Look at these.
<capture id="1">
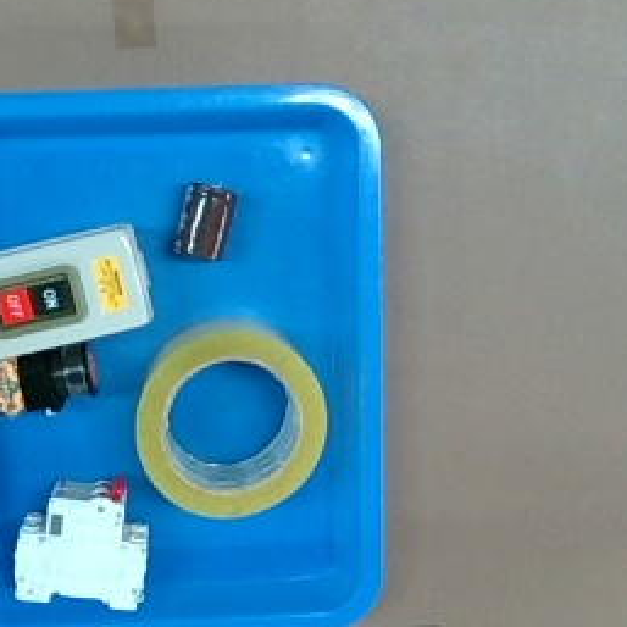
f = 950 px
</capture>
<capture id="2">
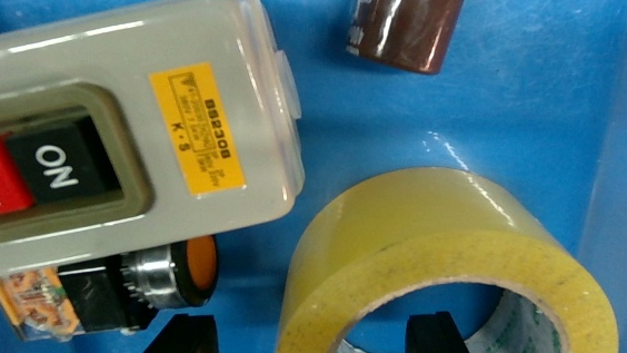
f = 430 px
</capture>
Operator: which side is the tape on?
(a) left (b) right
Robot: b
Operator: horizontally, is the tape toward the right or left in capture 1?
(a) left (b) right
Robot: a
